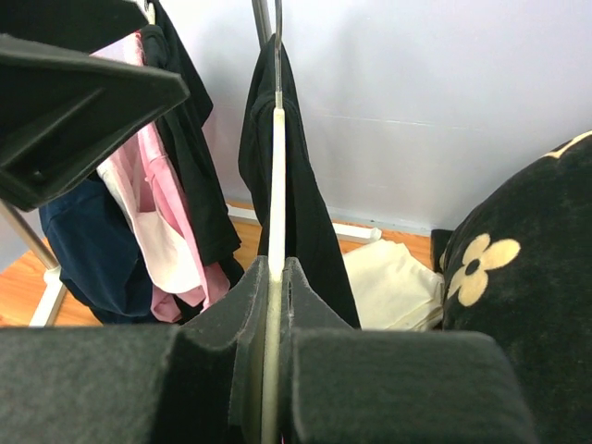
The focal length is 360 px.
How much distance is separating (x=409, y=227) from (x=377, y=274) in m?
0.176

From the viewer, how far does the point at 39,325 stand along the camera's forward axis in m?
0.682

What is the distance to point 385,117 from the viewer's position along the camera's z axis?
0.674 metres

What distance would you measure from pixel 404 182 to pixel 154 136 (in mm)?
531

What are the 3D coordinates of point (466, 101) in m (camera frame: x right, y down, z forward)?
(0.293, -0.200, 0.603)

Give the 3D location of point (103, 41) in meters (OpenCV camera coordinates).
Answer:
(-0.109, -0.103, 0.205)

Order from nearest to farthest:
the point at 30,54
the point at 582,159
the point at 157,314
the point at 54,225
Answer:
the point at 30,54 → the point at 54,225 → the point at 582,159 → the point at 157,314

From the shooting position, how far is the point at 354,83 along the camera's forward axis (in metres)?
0.652

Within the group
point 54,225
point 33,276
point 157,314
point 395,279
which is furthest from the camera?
point 33,276

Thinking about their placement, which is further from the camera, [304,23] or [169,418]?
[304,23]

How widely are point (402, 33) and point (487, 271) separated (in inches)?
15.56

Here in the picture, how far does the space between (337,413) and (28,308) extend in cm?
87.0

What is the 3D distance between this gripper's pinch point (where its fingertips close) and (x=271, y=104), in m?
0.119

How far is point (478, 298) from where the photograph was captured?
399mm

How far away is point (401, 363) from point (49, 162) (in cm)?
16.9

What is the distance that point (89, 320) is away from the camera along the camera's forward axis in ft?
2.194

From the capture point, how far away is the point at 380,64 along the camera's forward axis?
61.4 cm

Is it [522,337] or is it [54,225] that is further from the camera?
[54,225]

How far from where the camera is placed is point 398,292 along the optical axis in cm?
64.2

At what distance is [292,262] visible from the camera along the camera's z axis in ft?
0.447

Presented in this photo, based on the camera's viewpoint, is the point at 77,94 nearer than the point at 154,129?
Yes

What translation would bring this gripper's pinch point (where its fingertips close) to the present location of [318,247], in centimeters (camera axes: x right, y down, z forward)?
(2.4, -0.1, 9.7)

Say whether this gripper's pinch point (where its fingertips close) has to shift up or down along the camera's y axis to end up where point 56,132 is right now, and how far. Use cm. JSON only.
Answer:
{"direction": "up", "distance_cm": 5.5}

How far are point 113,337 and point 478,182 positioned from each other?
0.759m

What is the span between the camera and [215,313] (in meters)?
0.088

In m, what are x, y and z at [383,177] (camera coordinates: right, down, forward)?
(0.189, -0.090, 0.758)

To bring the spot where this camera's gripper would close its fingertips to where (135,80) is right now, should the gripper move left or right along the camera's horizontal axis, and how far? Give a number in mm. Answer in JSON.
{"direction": "left", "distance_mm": 60}
